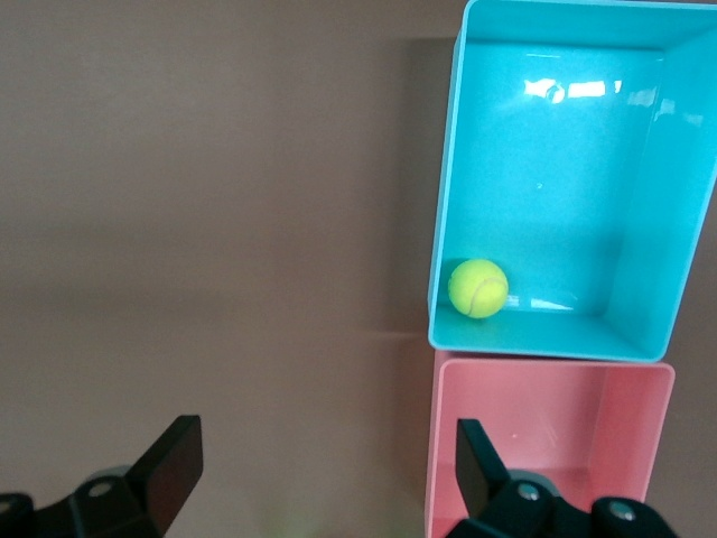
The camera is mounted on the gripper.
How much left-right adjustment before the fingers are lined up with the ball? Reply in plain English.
For the fingers to line up with the ball, the hand should shift 0.139 m to the right.
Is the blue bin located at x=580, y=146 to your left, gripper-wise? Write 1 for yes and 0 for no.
0
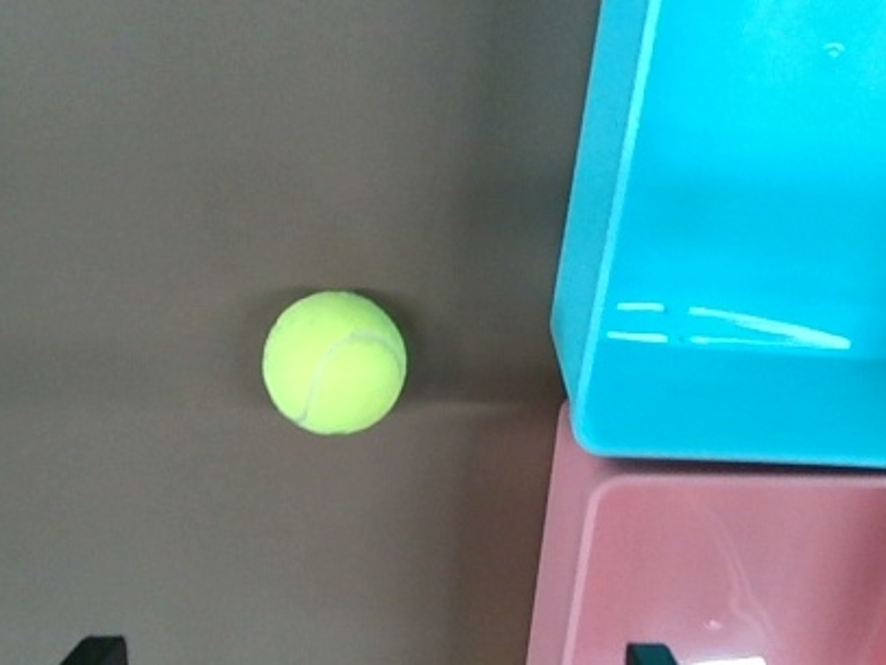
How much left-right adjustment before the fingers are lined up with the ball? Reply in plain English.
For the fingers to line up with the ball, the hand should shift 0.033 m to the left.
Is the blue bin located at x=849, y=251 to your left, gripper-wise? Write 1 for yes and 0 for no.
0
